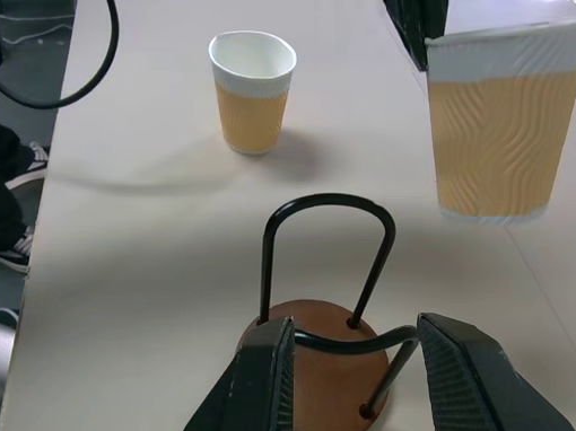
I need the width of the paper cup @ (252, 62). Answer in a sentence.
The estimated width of the paper cup @ (252, 62) is 6.0 centimeters.
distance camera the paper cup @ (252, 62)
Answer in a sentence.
In camera coordinates, the paper cup @ (252, 62) has a depth of 39.3 centimeters.
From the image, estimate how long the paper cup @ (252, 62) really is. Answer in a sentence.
Based on the photo, the length of the paper cup @ (252, 62) is estimated at 10.1 centimeters.
